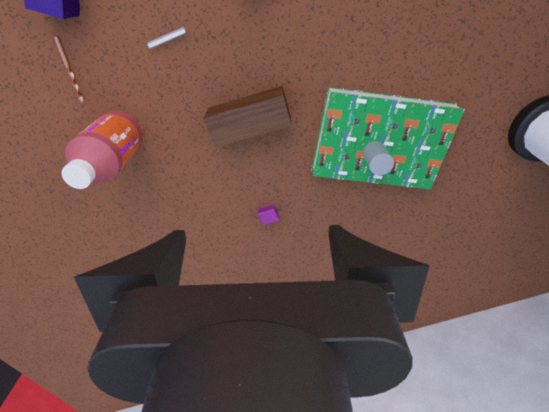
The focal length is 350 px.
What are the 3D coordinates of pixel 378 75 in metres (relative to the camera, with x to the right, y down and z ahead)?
(0.135, -0.169, 0.453)

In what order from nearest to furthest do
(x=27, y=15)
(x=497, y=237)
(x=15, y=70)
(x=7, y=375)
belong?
(x=27, y=15) → (x=15, y=70) → (x=497, y=237) → (x=7, y=375)

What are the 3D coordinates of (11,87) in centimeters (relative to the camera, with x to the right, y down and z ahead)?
(-34.7, -15.6, 46.2)

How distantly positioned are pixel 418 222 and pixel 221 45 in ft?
1.33

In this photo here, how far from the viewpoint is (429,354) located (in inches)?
26.72

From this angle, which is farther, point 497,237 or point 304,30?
point 497,237

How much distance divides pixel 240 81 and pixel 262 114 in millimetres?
61

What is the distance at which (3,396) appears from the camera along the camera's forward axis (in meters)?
1.92

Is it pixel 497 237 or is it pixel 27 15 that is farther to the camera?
pixel 497 237

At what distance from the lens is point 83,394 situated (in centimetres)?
86.6

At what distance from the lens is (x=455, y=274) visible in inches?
25.38

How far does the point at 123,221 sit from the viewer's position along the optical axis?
0.58m

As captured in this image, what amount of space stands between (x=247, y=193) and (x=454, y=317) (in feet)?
1.64

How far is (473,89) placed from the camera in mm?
463

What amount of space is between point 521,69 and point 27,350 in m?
1.04

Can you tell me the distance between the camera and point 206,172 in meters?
0.53

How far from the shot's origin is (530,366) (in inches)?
23.27
